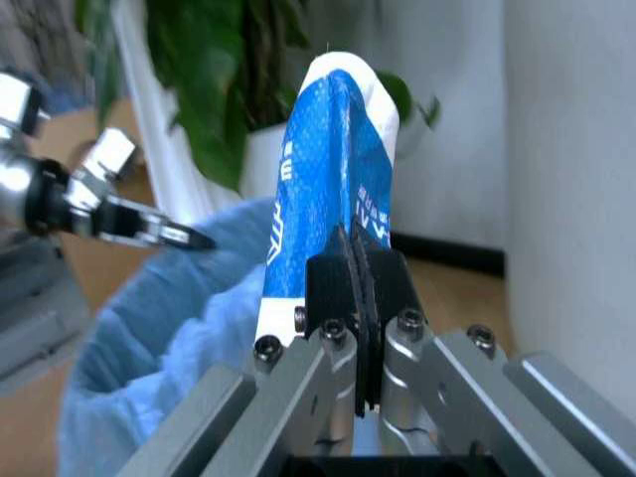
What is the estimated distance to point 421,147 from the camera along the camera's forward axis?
0.925 m

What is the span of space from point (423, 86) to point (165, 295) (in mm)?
783

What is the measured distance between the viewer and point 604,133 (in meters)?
0.239

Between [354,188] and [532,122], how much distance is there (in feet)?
0.919

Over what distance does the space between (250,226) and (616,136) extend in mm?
337

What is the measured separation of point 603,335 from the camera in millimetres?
269

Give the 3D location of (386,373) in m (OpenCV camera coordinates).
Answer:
(0.020, 0.028, 0.091)

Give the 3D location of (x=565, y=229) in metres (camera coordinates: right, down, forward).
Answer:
(0.230, -0.007, 0.290)

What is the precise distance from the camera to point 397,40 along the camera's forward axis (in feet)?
2.922

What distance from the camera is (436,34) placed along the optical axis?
811 millimetres

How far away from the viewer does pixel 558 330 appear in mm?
321

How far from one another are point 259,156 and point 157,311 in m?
0.303

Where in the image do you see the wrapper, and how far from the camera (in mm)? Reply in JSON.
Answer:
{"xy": [329, 180], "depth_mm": 141}

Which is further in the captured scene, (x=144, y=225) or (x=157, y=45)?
(x=157, y=45)

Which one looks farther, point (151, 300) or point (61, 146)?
point (61, 146)

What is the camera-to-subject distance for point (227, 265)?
0.383 meters

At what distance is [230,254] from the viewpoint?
384 millimetres
